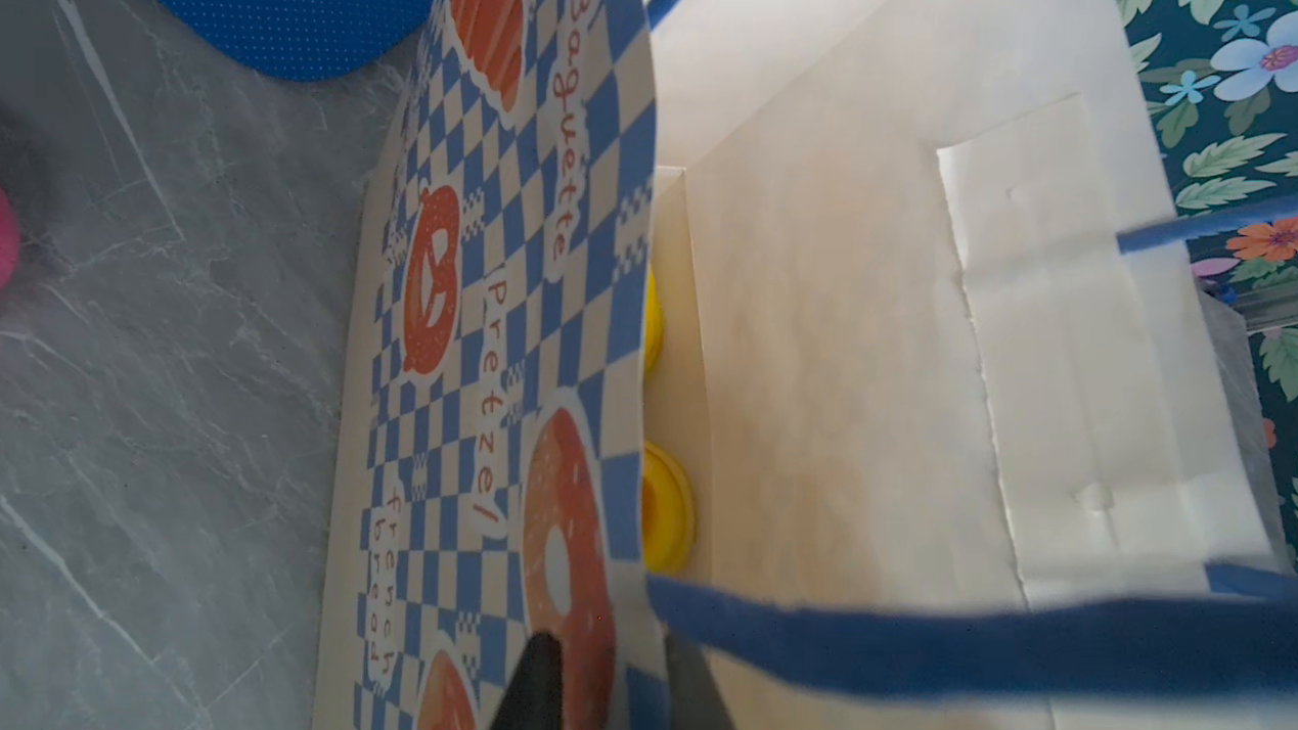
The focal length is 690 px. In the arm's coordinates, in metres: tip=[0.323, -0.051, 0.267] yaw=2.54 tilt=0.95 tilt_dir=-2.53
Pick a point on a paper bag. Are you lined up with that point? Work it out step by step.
Paper bag: at (842, 348)
Going straight down, the gripper lands at: (358, 612)
Error right in the picture ≈ 0.121 m
Error up in the picture ≈ 0.078 m
Picture right, in the arm's axes = (cos(yaw), sin(yaw)) = (cos(2.54), sin(2.54)) = (-0.824, 0.566)
Picture up, in the arm's axes = (-sin(yaw), cos(yaw)) = (-0.566, -0.824)
Move = error right · picture right + error up · picture up = 0.121 · (-0.824, 0.566) + 0.078 · (-0.566, -0.824) = (-0.144, 0.004) m
Goal = tip + move = (0.323, -0.051) + (-0.144, 0.004) = (0.179, -0.047) m
Length of the move = √((-0.144)² + 0.004²) = 0.144 m
Lined up (within 0.02 m)? 0.144 ≥ 0.02, so no
